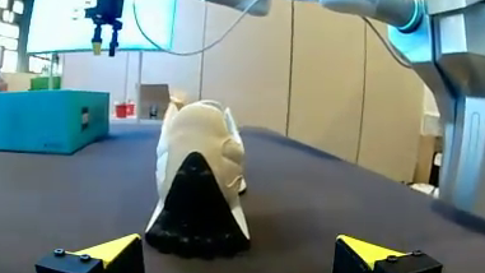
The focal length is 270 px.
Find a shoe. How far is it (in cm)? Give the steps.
Position in the image: (199, 220)
Opposite edges: (197, 102), (197, 255)
Span in the image = 255 - 102 = 153 px
True span: about 12.7 cm
Depth = focal length * true span / span in the image = 270 * 12.7 / 153 = 22.4 cm
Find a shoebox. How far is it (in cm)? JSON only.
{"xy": [57, 121], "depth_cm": 48.5}
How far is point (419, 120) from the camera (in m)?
2.567
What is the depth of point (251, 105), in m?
2.426
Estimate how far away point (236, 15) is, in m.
2.286
